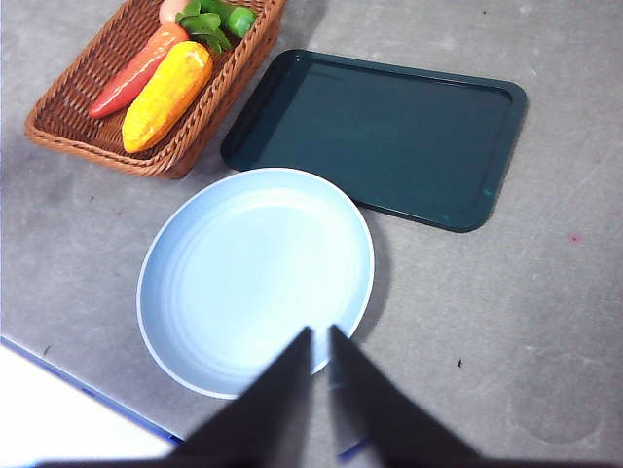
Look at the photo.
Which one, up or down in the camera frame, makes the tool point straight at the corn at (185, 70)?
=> up
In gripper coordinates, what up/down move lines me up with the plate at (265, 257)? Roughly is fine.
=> 0.09m down
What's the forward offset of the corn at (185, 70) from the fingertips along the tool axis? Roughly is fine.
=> 0.36m
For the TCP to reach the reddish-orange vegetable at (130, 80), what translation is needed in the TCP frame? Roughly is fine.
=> 0.20m left, 0.05m up, 0.39m forward
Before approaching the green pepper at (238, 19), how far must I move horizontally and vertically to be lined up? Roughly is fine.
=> 0.08m left, 0.11m up
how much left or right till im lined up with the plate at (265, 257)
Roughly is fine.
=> 0.05m left
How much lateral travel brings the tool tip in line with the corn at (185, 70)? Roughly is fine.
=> 0.13m left
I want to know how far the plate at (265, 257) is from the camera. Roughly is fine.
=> 0.38m
